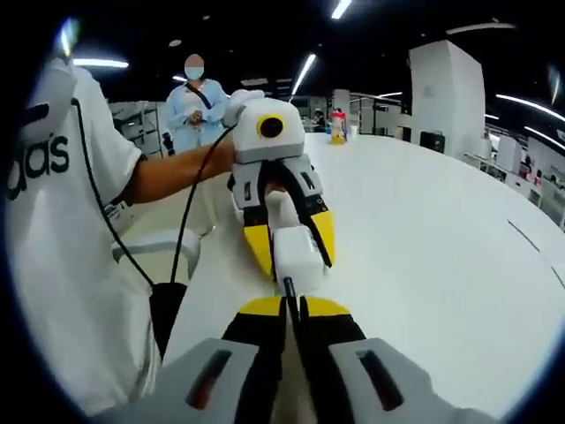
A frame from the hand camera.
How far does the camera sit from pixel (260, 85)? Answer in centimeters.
499.9 centimeters

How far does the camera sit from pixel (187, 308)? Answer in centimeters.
12.7 centimeters

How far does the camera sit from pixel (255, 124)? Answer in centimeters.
15.7 centimeters

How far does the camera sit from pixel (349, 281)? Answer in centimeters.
15.4 centimeters

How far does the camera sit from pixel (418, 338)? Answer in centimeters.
9.1 centimeters

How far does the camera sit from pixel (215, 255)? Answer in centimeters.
19.0 centimeters

